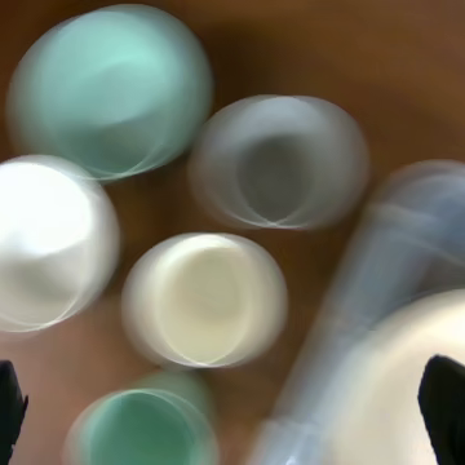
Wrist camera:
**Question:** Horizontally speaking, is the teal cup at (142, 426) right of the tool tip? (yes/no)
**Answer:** No

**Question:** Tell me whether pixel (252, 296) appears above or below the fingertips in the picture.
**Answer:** Above

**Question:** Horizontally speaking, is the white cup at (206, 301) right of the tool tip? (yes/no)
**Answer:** No

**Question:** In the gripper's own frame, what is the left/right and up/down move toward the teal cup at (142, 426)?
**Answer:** Left 6 cm; down 19 cm

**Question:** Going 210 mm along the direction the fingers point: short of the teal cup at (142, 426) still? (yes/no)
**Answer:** No

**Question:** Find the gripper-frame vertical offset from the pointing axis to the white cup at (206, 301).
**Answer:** Down 12 cm

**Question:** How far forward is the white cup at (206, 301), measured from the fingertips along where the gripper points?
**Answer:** 20 cm

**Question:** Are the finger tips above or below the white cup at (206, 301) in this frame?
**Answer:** Below

